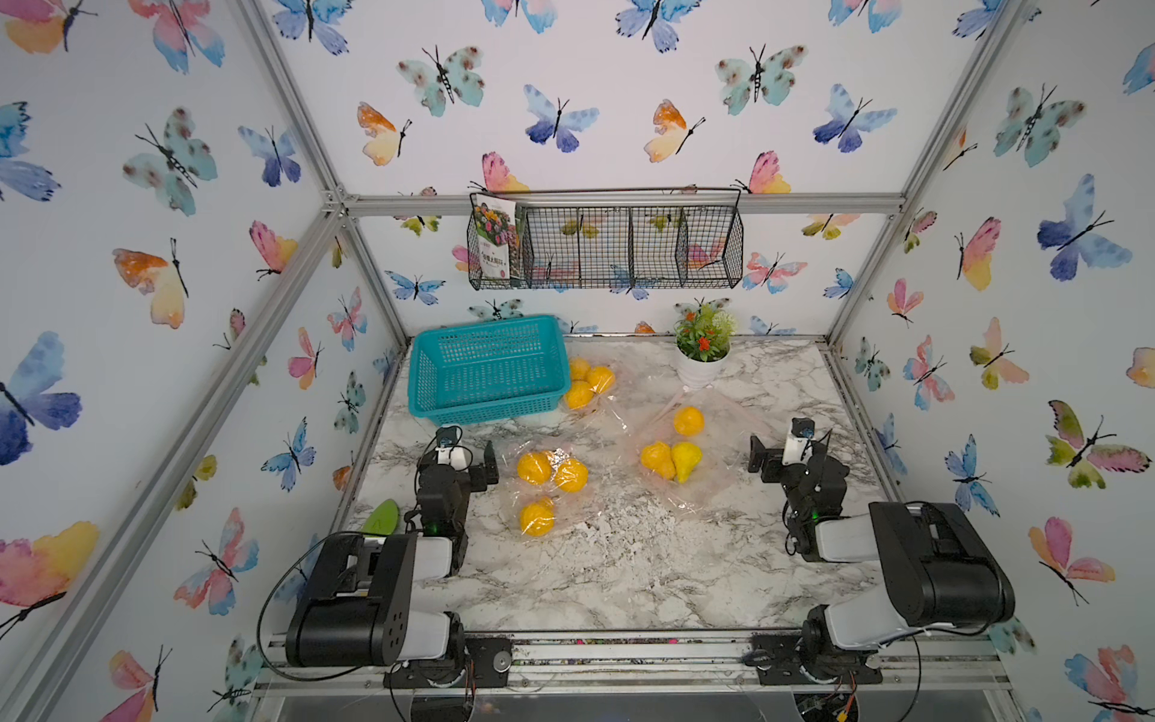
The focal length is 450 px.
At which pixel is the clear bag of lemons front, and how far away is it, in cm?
(547, 484), 90.4 cm
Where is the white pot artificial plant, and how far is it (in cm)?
(704, 342), 101.4 cm
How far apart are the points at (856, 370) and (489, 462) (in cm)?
95.3
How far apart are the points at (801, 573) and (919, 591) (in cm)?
43.7
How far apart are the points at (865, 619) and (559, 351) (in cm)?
76.6
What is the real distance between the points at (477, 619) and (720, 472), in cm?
54.5
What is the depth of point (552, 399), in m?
1.02
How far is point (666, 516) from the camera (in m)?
0.92
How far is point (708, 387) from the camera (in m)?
1.13
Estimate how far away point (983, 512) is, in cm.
77.6
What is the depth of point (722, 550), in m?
0.87
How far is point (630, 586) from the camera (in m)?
0.83
